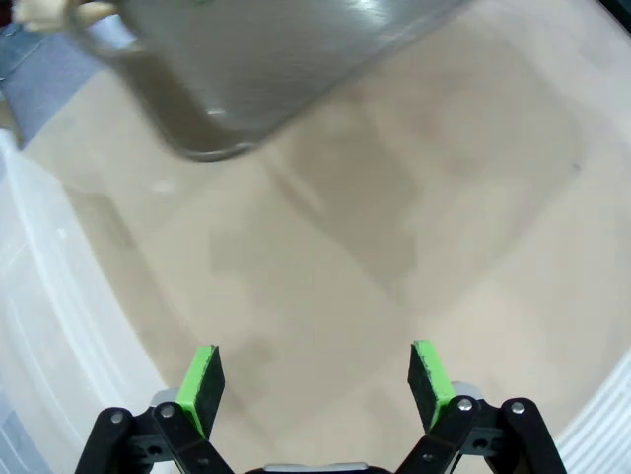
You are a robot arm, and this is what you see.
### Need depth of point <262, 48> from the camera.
Approximately 297 mm

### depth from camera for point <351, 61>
Approximately 289 mm

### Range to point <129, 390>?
Approximately 192 mm

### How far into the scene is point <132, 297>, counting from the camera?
Approximately 277 mm

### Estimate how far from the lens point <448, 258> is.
Approximately 265 mm

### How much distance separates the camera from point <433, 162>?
Approximately 273 mm

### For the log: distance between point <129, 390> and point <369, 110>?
Approximately 276 mm

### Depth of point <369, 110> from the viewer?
Approximately 282 mm

